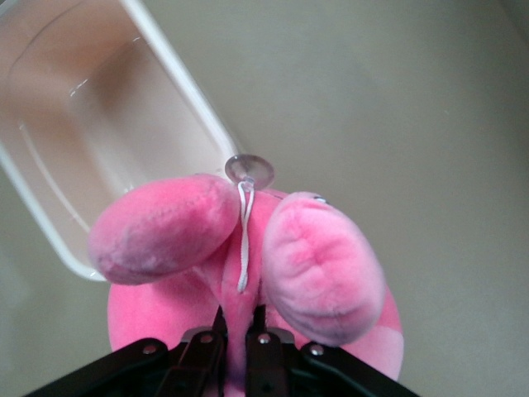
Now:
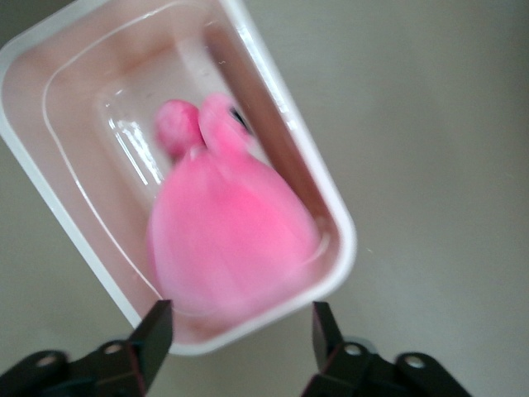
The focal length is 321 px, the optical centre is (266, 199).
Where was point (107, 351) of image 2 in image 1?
on the gripper
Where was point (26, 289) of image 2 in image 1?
[19, 260]
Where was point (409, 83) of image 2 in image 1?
[318, 38]
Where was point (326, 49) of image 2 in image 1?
[238, 23]
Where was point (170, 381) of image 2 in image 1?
hidden
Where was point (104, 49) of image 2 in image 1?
[48, 44]
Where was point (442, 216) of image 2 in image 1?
[377, 161]
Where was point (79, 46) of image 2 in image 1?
[23, 40]
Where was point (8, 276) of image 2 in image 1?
[7, 249]
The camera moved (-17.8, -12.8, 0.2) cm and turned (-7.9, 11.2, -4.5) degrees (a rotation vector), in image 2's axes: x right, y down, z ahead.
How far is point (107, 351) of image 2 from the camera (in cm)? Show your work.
Match in image 1: it moves with the camera, so can't triangulate
Depth ~ 10.9 cm
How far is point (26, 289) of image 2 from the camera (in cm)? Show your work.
Match in image 1: (19, 260)
Lens distortion: small
Without the rotation = (19, 260) rotated by (7.9, -11.2, 4.5) degrees = (-99, 197)
Disparity in x = -99 - 26 = -125 px
Pixels from centre = -99 - 266 = -365 px
Depth = (focal length * move right - pixels from centre * move ahead) / disparity = (321 * (-17.8) - (-365) * 0.2) / (-125) = (-5713.8 - (-73)) / (-125) = -5640.8 / (-125) = 45.1 cm
